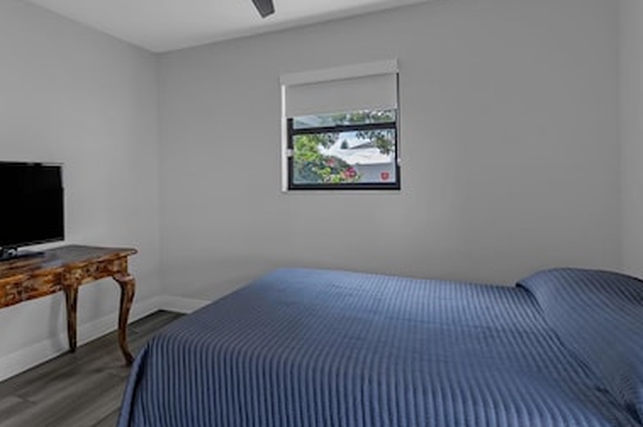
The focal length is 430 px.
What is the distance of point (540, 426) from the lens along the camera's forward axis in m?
1.31

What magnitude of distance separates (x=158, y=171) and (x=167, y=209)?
0.38 metres

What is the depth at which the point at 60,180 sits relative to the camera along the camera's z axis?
8.73 feet

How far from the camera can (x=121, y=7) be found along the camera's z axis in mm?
2818

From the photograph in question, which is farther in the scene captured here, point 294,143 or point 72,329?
point 294,143

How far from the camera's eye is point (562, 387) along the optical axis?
4.78 feet

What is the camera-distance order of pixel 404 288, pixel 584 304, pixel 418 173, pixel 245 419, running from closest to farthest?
pixel 245 419, pixel 584 304, pixel 404 288, pixel 418 173

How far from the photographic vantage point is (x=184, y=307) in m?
3.99

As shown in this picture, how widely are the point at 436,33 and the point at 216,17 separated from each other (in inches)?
64.4

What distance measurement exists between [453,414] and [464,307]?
922mm

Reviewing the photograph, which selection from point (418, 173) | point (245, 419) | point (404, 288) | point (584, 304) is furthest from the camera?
point (418, 173)

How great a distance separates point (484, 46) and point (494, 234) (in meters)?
1.29

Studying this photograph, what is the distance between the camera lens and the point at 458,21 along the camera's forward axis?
3143 mm

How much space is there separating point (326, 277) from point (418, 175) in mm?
1103

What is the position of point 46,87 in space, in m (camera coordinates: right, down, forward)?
(-1.99, -0.91, 2.77)

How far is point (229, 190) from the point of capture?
3.81 metres

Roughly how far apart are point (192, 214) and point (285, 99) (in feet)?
4.52

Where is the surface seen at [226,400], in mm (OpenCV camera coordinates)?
(-349, 657, 1544)

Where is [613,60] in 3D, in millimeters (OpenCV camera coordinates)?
(1747, -962, 2932)

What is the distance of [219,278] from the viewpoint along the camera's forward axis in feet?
12.8

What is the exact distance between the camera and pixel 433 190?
3295 millimetres

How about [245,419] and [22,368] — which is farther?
[22,368]
